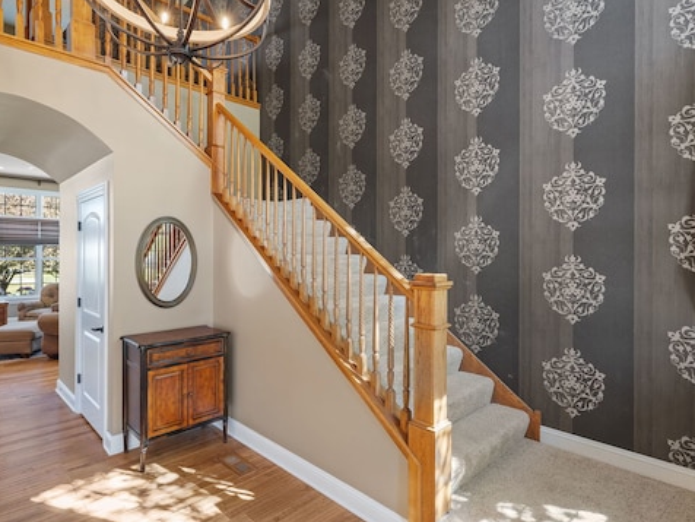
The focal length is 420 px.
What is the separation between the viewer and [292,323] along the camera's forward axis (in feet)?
9.33

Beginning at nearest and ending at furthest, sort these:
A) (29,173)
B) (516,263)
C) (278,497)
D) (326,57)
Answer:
(278,497) < (516,263) < (326,57) < (29,173)

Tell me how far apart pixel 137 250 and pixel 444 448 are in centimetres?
258

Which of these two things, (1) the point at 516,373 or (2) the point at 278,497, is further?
(1) the point at 516,373

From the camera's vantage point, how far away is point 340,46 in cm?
410

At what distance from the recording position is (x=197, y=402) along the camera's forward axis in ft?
10.1

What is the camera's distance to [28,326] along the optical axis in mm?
5748

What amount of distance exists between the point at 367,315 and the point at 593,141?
1843 mm

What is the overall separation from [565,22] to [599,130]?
0.76 m

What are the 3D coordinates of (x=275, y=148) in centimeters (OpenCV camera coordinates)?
(-86, -132, 481)

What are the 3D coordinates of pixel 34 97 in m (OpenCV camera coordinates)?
(-2.16, -1.13, 2.67)

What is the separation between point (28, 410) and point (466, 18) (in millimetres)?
5173

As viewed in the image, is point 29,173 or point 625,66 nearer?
point 625,66

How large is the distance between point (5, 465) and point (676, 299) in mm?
4469

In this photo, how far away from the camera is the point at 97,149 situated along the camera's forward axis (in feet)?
10.2

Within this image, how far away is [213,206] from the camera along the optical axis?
362cm

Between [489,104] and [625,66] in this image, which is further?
[489,104]

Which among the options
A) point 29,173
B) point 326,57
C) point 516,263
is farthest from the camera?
point 29,173

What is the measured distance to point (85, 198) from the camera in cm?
355

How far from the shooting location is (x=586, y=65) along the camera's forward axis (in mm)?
2759

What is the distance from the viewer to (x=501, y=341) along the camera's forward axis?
315 cm

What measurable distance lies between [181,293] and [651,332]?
10.8ft

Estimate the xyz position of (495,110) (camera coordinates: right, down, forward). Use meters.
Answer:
(1.06, -1.09, 3.10)
